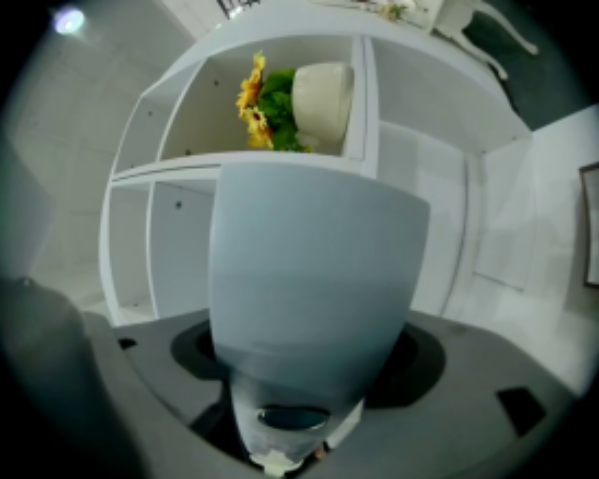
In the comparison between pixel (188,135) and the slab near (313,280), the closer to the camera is the slab near (313,280).
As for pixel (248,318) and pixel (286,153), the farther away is pixel (286,153).
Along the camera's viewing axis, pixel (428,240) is 335 millimeters out.
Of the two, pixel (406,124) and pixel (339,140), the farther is pixel (406,124).
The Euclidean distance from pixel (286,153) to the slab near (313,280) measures 137 millimeters.
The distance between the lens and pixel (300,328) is 46 millimeters.
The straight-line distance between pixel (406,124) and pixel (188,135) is 570 millimeters.
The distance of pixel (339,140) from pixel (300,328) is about 259 millimeters.
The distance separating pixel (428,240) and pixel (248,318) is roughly 491 millimeters.
